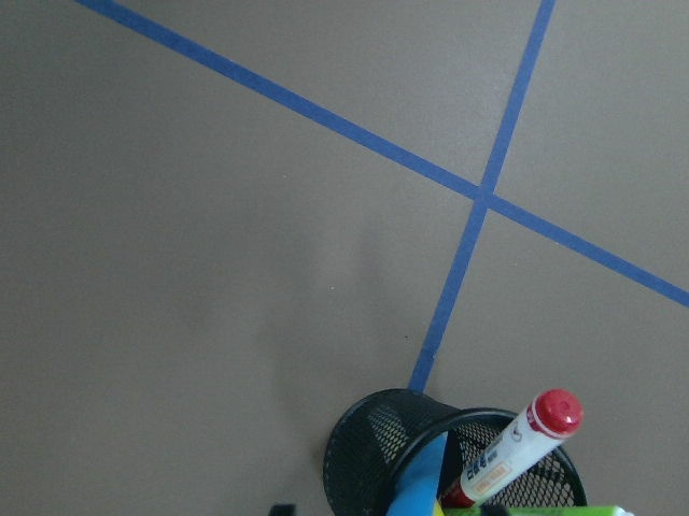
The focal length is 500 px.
The camera's distance to the surface at (17, 200) comes out to 0.25 meters.
Relative to the camera, the surface at (424, 355) sits at a depth of 0.29 meters.
As the crow flies, the surface at (479, 19) to the surface at (548, 124) is 0.08 meters.
Out of the surface at (51, 96) and the surface at (573, 361), closest to the camera is the surface at (51, 96).
Along the camera's viewing axis, the surface at (479, 19) is 0.33 meters out.
Measured from the camera, the farther of the surface at (548, 124) and the surface at (318, 492) is the surface at (548, 124).
The distance separating the surface at (424, 355) and the surface at (51, 96) is roughly 0.24 meters.
